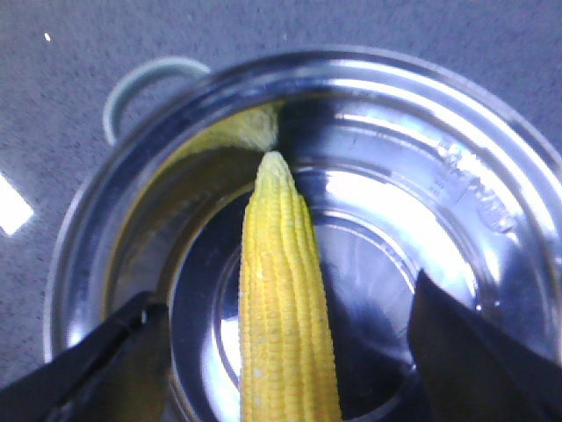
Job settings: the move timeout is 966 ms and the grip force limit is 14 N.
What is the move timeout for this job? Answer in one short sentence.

The move timeout is 966 ms.

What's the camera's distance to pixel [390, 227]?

~27.2 cm

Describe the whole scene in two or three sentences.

A yellow ear of corn lies in a shiny metal pot, which stands on a dark speckled surface. Two dark, blurry gripper fingers reach in from the bottom of the photo, one on each side of the corn. Bright light reflects off the metal and the surface.

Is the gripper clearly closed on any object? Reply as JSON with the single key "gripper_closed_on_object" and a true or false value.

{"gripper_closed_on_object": false}

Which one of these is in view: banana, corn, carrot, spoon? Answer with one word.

Corn

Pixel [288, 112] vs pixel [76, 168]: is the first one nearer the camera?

yes

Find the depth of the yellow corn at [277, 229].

~23.3 cm

